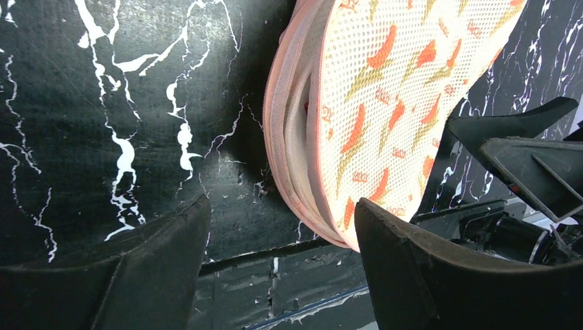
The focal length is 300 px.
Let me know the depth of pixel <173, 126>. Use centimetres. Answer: 17.3
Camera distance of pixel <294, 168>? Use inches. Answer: 6.3
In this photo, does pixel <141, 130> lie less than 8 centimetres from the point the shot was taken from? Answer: No
